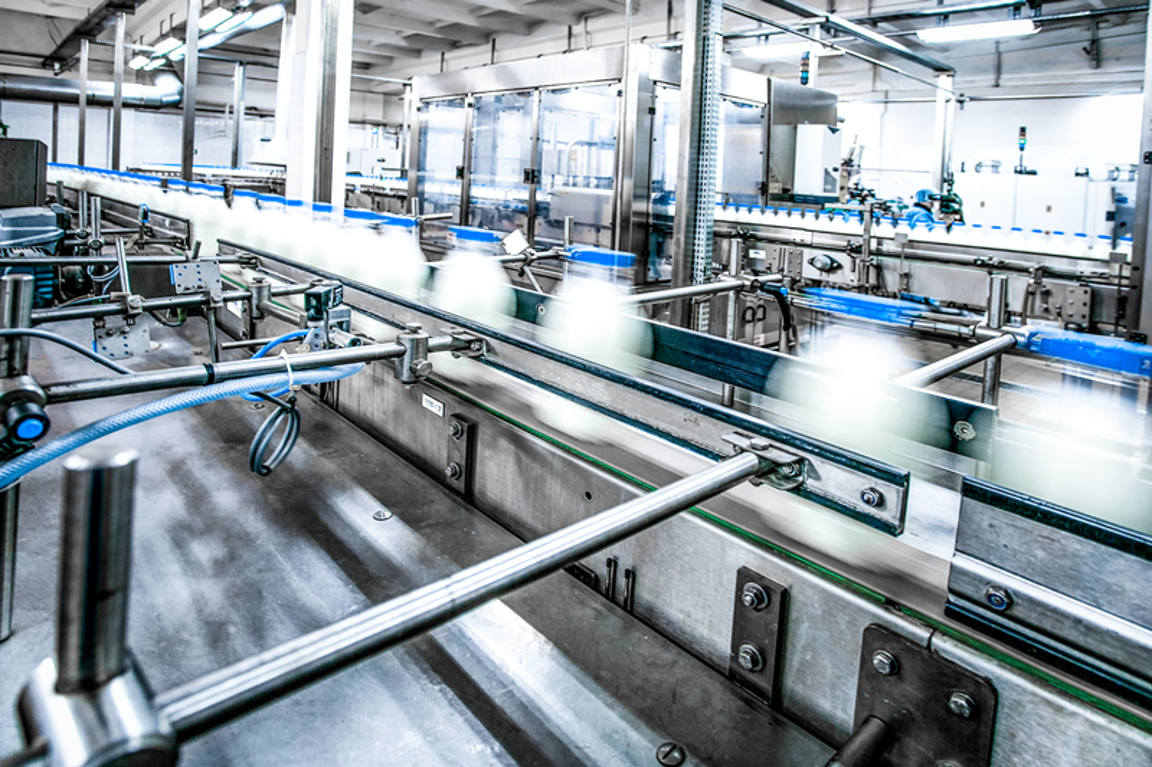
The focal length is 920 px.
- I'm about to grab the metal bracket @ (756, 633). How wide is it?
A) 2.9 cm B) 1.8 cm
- A
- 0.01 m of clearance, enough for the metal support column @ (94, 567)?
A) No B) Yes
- A
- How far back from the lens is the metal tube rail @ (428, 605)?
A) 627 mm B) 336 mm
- B
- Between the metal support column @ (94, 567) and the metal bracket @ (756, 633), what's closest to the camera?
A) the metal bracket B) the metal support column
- B
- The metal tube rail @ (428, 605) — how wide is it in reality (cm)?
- 1.5 cm
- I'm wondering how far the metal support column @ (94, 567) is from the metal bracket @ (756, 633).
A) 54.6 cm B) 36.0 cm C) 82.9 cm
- B
